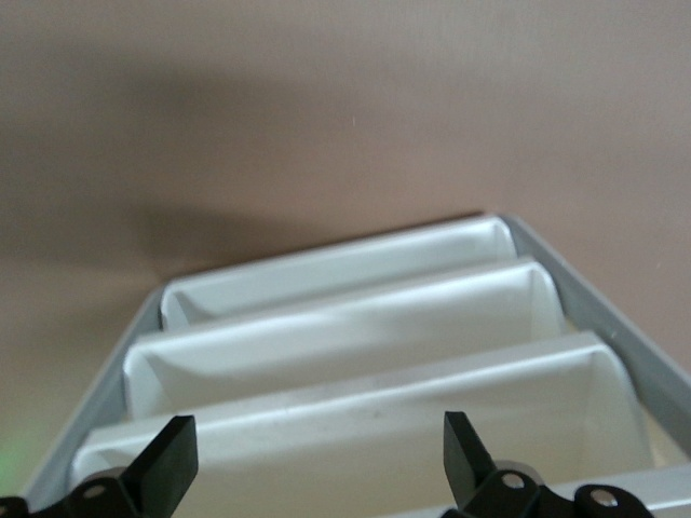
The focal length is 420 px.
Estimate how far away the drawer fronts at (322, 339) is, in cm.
24.2
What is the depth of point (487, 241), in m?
0.301
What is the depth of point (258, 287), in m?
0.315
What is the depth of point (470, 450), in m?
0.121
